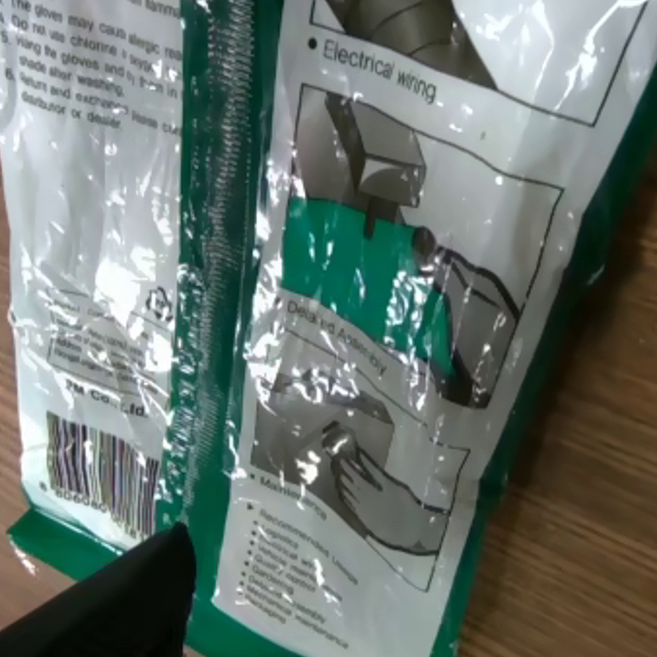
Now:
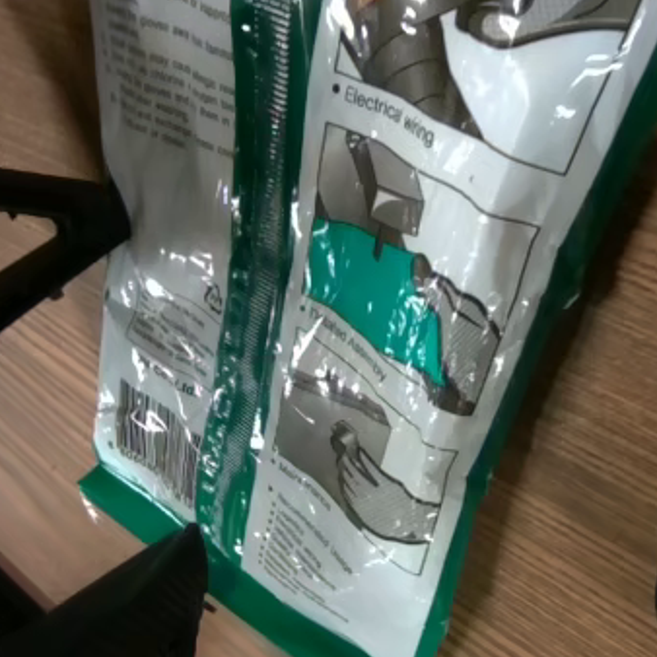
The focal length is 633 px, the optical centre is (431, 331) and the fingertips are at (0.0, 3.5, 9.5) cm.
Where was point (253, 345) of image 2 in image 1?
[216, 351]
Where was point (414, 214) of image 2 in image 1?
[414, 183]
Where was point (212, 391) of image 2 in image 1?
[168, 408]
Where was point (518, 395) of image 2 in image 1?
[536, 383]
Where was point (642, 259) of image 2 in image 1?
out of view
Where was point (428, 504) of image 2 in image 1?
[437, 510]
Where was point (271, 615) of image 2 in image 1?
[248, 652]
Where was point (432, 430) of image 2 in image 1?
[442, 426]
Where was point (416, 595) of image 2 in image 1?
[424, 614]
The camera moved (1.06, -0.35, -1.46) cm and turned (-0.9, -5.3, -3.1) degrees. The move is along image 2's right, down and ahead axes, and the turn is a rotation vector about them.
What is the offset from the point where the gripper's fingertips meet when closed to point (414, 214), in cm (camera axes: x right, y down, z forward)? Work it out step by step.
Same point in image 1: (414, 183)
Lens distortion: small
Corrected for the turn = (414, 183) rotated by (0.9, 5.3, 3.1) degrees = (481, 173)
Parallax in x = 481 - 414 = 67 px
Pixels from centre = 481 - 431 = 50 px
Depth = (focal length × move right - pixels from centre × move ahead) / parallax = (633 × 1.06 - 50 × (-1.46)) / 67 = (670.98 - (-73)) / 67 = 743.98 / 67 = 11.1 cm
Right of the camera = (x - centre x) × depth / focal length = (414 - 431) × 11.1 / 633 = -0.3 cm
Down from the camera = (y - centre y) × depth / focal length = (214 - 331) × 11.1 / 633 = -2.1 cm
From the fingertips = (right, down, depth) - fingertips = (-0.3, -2.1, 11.1) - (0.0, 3.5, 9.5) = (-0.3, -5.6, 1.6) cm
If I closed now, would that point be between the fingertips? no
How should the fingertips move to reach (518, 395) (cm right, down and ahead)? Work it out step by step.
Same point in image 1: (536, 383)
Lens distortion: small
Corrected for the turn = (536, 383) rotated by (0.9, 5.3, 3.1) degrees = (594, 381)
Parallax in x = 594 - 518 = 76 px
Pixels from centre = 594 - 431 = 163 px
Depth = (focal length × move right - pixels from centre × move ahead) / parallax = (633 × 1.06 - 163 × (-1.46)) / 76 = (670.98 - (-237.98)) / 76 = 908.96 / 76 = 12.0 cm
Right of the camera = (x - centre x) × depth / focal length = (518 - 431) × 12.0 / 633 = 1.6 cm
Down from the camera = (y - centre y) × depth / focal length = (395 - 331) × 12.0 / 633 = 1.2 cm
From the fingertips = (right, down, depth) - fingertips = (1.6, 1.2, 12.0) - (0.0, 3.5, 9.5) = (1.6, -2.3, 2.5) cm
If I closed now, would that point be between the fingertips? no
